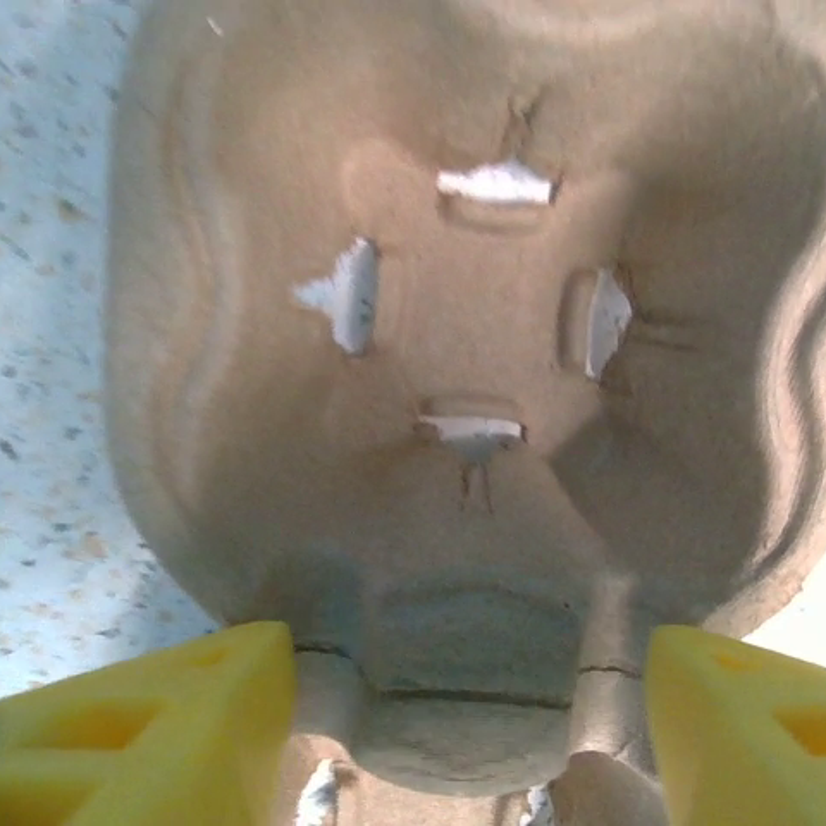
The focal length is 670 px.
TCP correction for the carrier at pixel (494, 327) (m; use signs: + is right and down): (0.004, -0.029)
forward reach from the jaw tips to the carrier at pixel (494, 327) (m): 0.054
